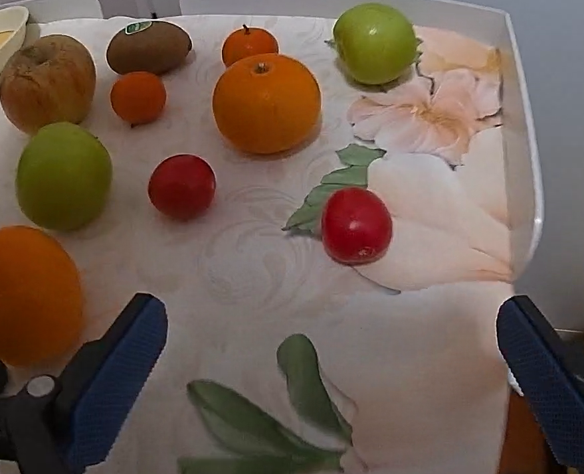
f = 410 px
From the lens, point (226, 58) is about 25 cm away.
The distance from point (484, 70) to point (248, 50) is 16 cm.
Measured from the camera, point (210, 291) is 17 cm away.
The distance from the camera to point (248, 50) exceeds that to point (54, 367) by 9 cm.
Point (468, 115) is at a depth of 22 cm.
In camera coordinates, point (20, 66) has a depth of 20 cm.
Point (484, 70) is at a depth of 24 cm.
